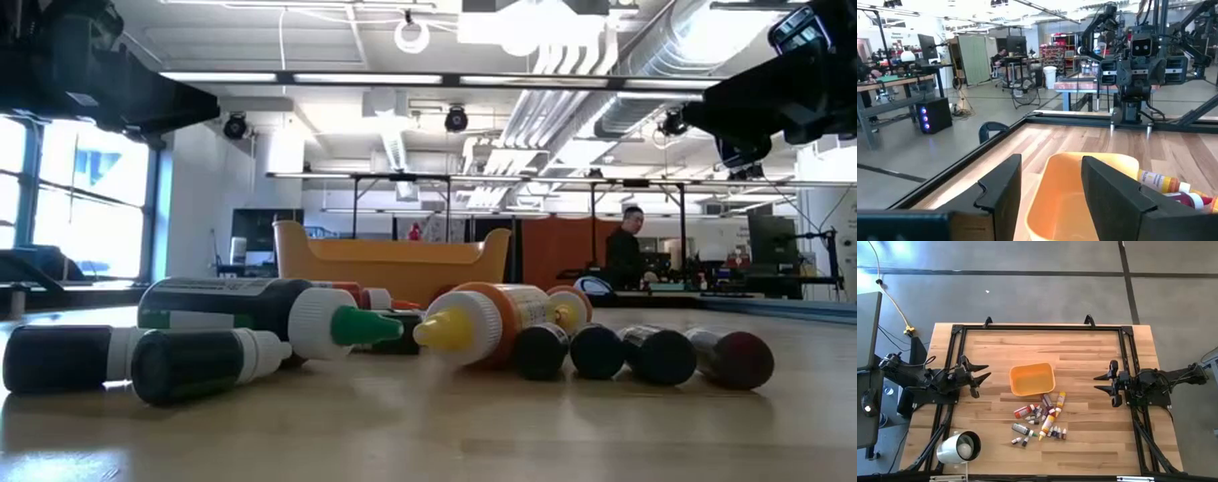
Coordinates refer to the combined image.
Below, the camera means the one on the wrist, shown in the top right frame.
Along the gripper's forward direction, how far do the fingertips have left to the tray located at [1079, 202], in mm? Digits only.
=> 226
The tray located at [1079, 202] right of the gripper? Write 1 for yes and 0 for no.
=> 1
